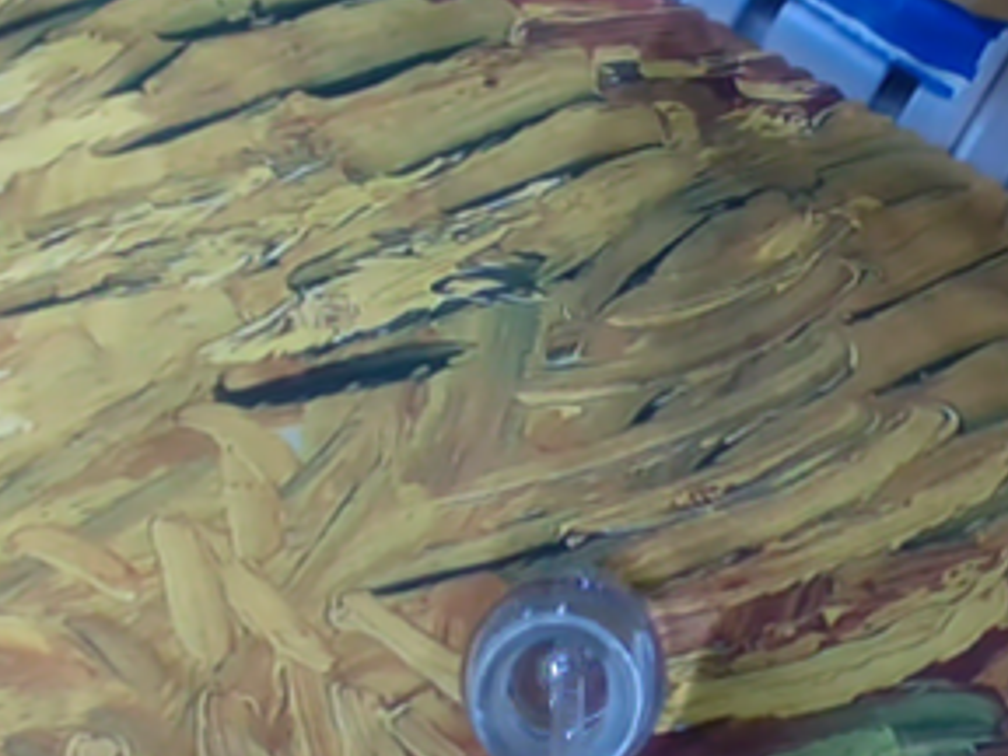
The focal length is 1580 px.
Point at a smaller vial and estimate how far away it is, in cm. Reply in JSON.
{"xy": [565, 656], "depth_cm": 32.6}
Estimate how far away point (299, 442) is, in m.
0.400
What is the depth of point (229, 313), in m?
0.401
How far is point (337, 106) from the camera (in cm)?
40.1
